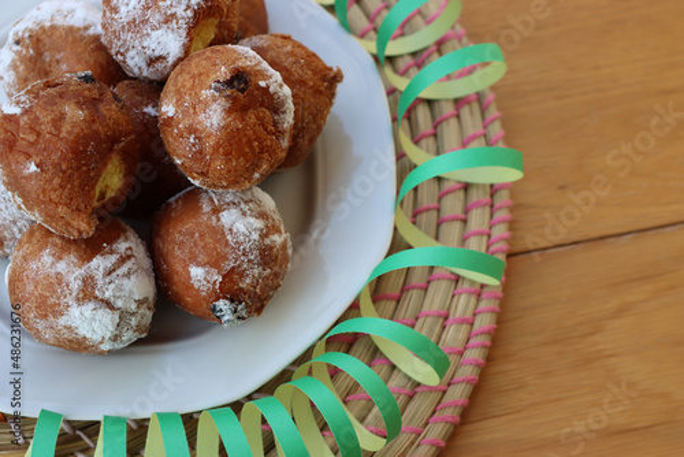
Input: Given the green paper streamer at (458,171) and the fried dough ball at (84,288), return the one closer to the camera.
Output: fried dough ball
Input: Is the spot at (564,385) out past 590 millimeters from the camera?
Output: no
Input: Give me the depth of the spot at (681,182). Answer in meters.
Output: 0.405
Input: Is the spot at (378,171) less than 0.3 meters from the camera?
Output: no
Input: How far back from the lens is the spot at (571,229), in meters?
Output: 0.396
